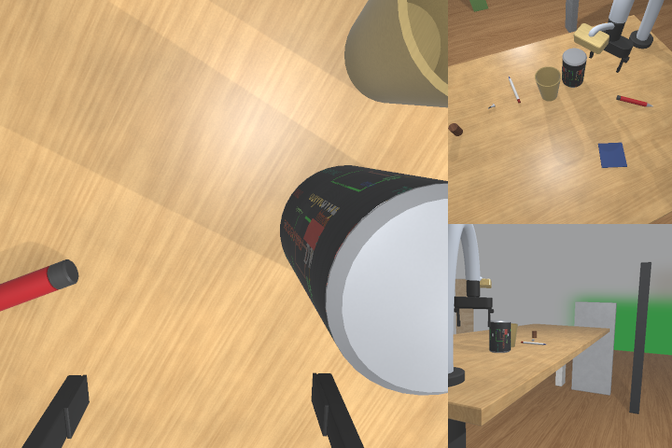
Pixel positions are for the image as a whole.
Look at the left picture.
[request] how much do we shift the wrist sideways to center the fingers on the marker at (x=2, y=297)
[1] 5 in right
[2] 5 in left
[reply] 2
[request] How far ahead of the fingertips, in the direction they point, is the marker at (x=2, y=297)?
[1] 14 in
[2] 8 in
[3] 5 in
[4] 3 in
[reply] 4
